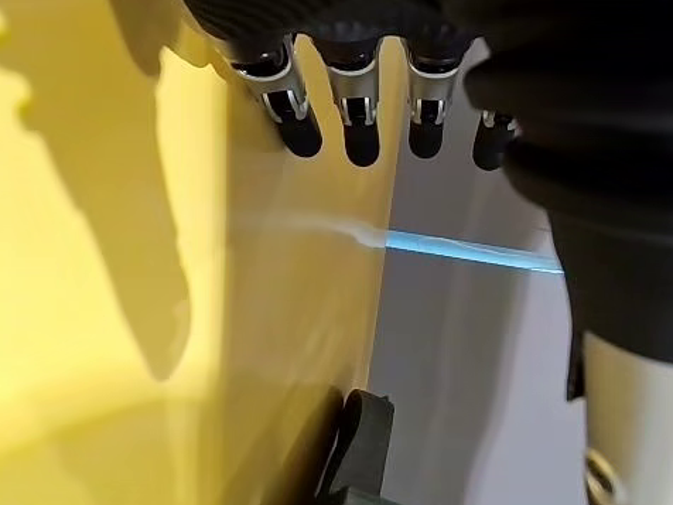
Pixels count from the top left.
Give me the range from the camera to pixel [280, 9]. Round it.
9 cm
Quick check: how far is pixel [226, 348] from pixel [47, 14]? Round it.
13 cm
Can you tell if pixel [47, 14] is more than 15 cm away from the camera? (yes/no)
no
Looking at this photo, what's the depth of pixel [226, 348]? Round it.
19 cm
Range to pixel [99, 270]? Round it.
11 cm
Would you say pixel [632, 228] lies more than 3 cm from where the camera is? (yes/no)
yes
